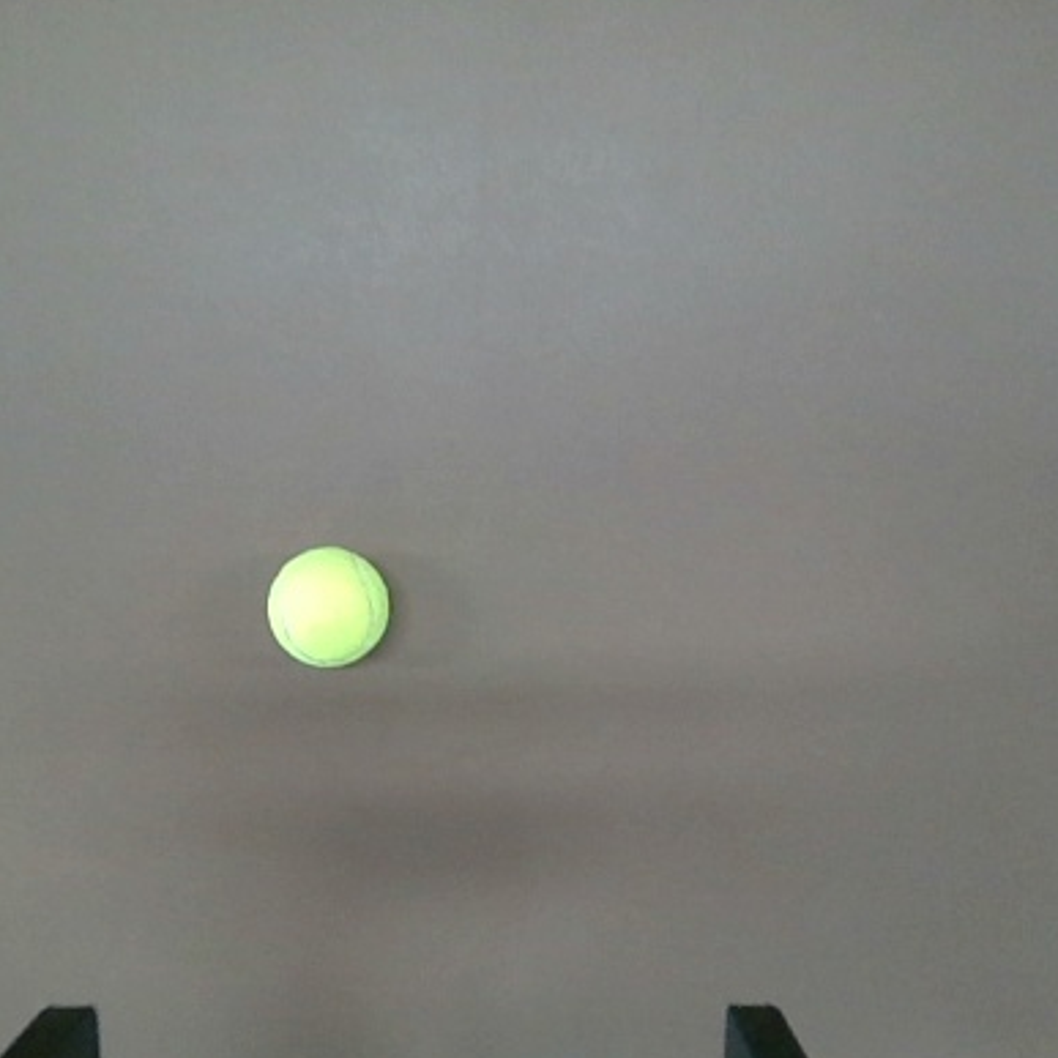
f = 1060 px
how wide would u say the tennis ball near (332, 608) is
Around 69 millimeters across.
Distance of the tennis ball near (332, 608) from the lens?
About 574 millimeters.
